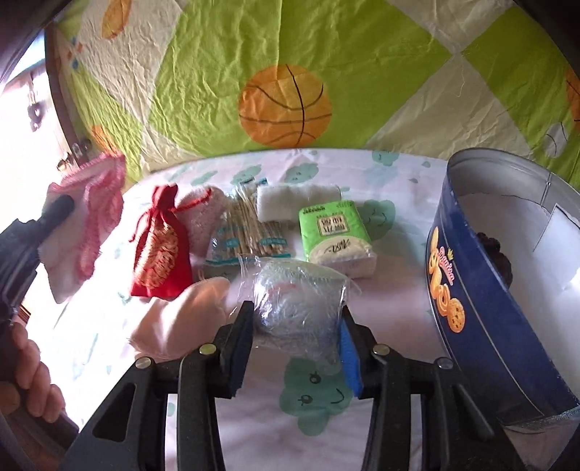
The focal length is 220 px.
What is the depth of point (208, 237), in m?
0.20
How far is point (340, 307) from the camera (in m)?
0.10
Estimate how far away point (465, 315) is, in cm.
8.5
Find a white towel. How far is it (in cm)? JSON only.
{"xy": [281, 201], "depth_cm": 19.3}
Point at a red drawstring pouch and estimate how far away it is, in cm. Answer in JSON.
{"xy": [162, 270], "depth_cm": 17.0}
